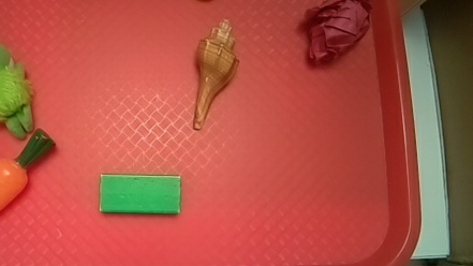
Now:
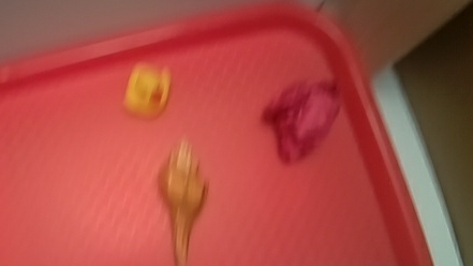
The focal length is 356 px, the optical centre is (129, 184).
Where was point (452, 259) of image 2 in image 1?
[439, 191]
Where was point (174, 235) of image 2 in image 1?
[198, 98]
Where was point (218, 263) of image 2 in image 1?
[230, 131]
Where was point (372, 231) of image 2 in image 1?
[372, 142]
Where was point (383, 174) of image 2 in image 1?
[393, 94]
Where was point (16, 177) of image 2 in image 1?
[76, 22]
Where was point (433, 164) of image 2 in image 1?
[441, 104]
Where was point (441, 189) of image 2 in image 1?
[443, 127]
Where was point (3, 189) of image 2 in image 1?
[63, 29]
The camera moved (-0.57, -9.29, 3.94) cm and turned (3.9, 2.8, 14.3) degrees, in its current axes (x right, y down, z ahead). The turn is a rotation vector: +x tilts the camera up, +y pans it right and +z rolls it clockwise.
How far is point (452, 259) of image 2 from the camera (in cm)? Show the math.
Same point in image 1: (439, 191)
Lens distortion: too large to triangulate
Estimated depth ≈ 24.3 cm
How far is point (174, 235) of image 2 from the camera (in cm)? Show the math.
Same point in image 1: (198, 98)
Lens distortion: small
Corrected for the turn = (198, 98) rotated by (-3.9, -2.8, -14.3) degrees = (160, 112)
Parallax in y = 112 − 235 = -123 px
Pixels from centre = 112 − 184 = -72 px
Depth = (focal length × move down − pixels from centre × move ahead) ÷ parallax = (356 × (-9.29) − (-72) × 3.94) ÷ (-123) = (-3307.24 − (-283.68)) ÷ (-123) = -3023.56 ÷ (-123) = 24.6 cm
